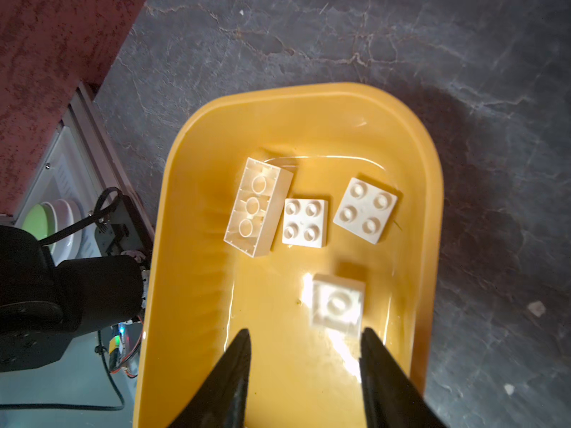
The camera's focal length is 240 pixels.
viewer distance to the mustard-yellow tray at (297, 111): 131 millimetres
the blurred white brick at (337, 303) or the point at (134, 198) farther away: the point at (134, 198)
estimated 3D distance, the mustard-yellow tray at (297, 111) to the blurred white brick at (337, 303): 111 millimetres
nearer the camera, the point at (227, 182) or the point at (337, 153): the point at (337, 153)
